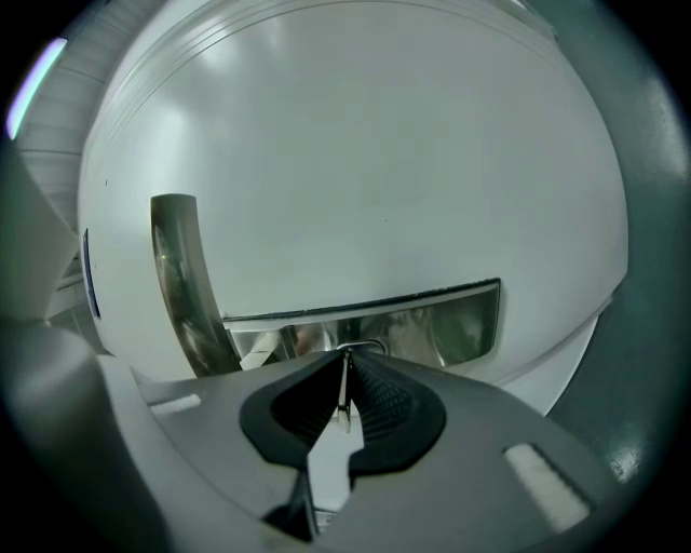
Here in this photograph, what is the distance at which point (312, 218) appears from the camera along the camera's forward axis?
0.392 ft

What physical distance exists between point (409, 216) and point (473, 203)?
0.062m

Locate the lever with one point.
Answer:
(178, 271)

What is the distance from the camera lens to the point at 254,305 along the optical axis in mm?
134

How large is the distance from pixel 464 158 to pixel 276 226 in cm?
16.9

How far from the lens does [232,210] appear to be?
0.118m

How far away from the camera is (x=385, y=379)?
72 mm

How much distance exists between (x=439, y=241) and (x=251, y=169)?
168mm

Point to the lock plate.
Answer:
(454, 319)

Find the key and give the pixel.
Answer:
(343, 392)

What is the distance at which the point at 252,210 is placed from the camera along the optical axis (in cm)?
11.8

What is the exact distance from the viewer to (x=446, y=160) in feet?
0.355

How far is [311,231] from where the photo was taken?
121 millimetres

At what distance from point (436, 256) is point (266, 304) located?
151 millimetres

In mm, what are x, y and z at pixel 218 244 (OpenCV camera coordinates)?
(-119, -25, 123)

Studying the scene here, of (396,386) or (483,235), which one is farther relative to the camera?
(483,235)

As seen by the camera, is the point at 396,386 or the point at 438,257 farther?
the point at 438,257

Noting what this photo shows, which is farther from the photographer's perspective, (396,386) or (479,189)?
(479,189)

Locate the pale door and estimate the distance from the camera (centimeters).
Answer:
(378, 152), 10.9 centimeters

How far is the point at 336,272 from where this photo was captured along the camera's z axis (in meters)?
0.127

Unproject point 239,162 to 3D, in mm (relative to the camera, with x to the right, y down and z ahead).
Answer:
(-96, -95, 109)
